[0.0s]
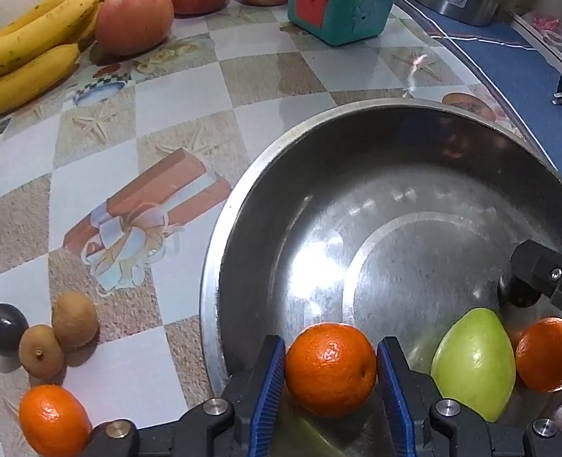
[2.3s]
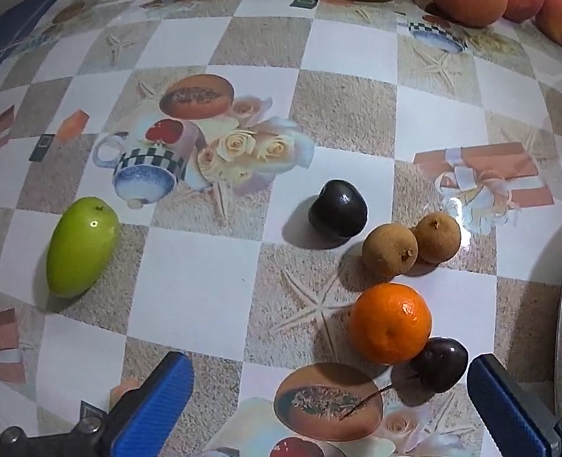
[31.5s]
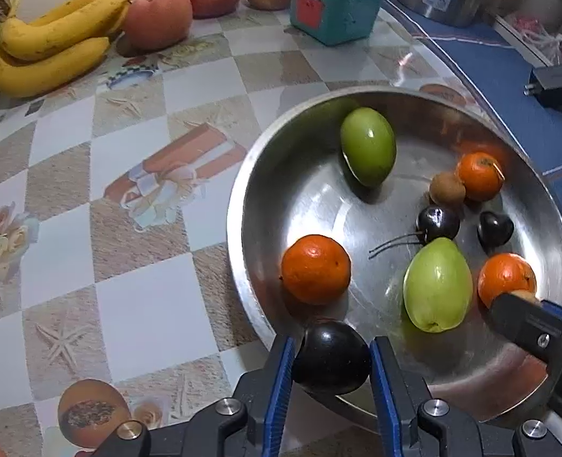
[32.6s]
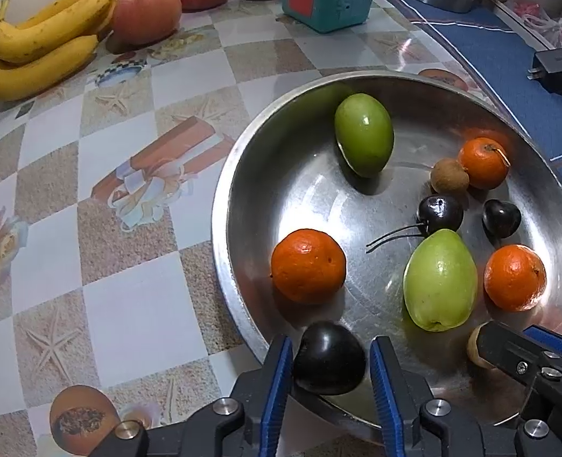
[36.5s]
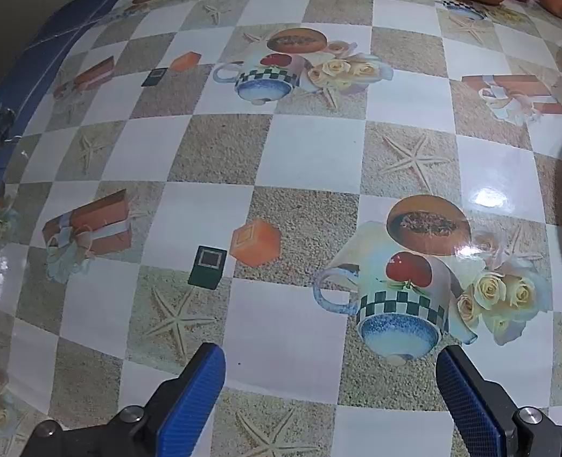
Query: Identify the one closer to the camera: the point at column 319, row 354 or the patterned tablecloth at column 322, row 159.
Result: point at column 319, row 354
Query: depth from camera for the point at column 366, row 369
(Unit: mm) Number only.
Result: 158
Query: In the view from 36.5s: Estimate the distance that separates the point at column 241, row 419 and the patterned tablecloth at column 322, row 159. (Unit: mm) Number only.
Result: 166
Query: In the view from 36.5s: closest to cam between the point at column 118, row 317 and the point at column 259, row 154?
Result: point at column 118, row 317
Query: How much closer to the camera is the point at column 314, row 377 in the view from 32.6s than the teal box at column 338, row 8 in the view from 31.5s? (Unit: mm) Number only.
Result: 153
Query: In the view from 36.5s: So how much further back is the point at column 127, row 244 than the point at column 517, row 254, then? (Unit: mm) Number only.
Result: 43
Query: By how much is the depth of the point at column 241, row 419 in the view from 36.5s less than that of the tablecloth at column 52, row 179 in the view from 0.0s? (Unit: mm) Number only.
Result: 26
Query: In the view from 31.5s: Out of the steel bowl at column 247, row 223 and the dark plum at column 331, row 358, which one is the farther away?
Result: steel bowl
